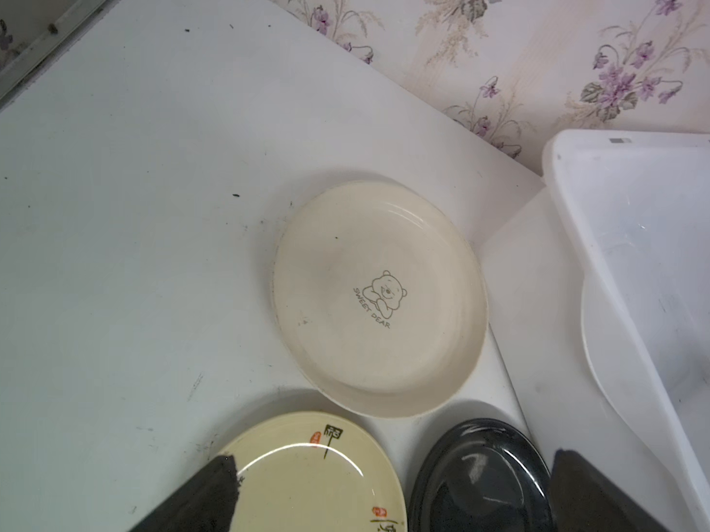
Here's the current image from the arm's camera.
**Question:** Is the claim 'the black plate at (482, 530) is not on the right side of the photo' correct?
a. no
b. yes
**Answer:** a

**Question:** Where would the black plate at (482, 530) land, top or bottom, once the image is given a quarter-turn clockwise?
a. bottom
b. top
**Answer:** a

